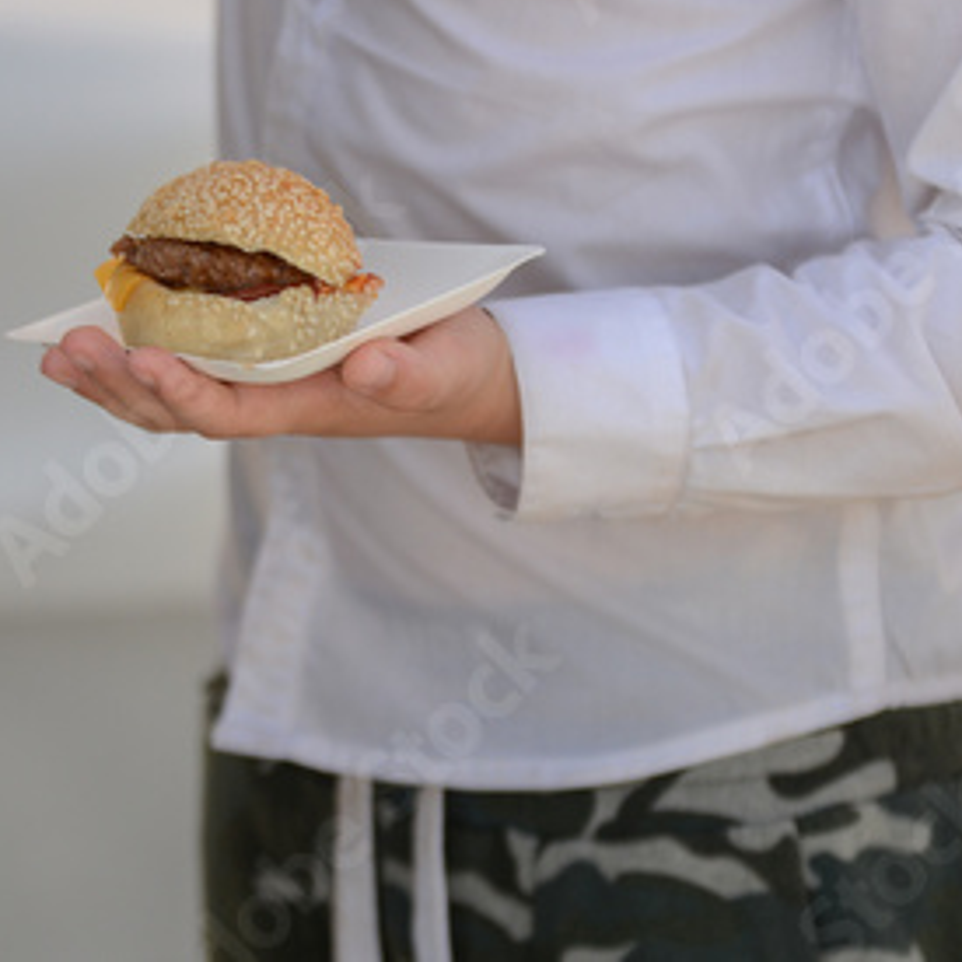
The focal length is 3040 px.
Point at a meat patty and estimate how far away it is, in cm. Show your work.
Pixel: (211, 267)
Edge pixels: (113, 250), (316, 281)
Size in the image = √((316 - 113)² + (281 - 250)²) = 205 px
True size ≈ 7.3 cm
Depth = focal length × true size / size in the image = 3040 × 7.3 / 205 = 108.3 cm
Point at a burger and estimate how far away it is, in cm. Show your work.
Pixel: (236, 267)
Edge pixels: (99, 267), (383, 281)
Size in the image = √((383 - 99)² + (281 - 267)²) = 284 px
True size ≈ 9.8 cm
Depth = focal length × true size / size in the image = 3040 × 9.8 / 284 = 104.9 cm
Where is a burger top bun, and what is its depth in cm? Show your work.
Pixel: (253, 218)
Edge pixels: (152, 194), (358, 246)
Size in the image = √((358 - 152)² + (246 - 194)²) = 212 px
True size ≈ 7.0 cm
Depth = focal length × true size / size in the image = 3040 × 7.0 / 212 = 100.4 cm
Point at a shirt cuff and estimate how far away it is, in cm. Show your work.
Pixel: (592, 407)
Edge pixels: (578, 515), (603, 292)
Size in the image = √((603 - 578)² + (515 - 292)²) = 224 px
True size ≈ 7.1 cm
Depth = focal length × true size / size in the image = 3040 × 7.1 / 224 = 96.4 cm
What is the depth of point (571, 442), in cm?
95.4
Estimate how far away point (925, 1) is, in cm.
94.5
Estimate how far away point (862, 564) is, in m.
1.014
